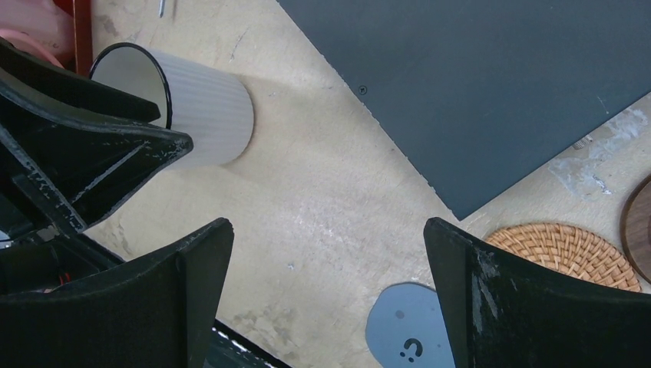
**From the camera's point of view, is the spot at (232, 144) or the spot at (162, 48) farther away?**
The spot at (162, 48)

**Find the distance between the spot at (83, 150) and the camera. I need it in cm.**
16.5cm

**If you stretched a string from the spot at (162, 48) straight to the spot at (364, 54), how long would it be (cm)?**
23.8cm

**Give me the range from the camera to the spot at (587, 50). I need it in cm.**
16.2cm

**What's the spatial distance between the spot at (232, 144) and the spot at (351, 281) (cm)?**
15.3cm

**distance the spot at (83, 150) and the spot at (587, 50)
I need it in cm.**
25.5cm

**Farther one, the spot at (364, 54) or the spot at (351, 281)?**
The spot at (351, 281)

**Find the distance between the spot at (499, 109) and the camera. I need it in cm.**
18.1cm

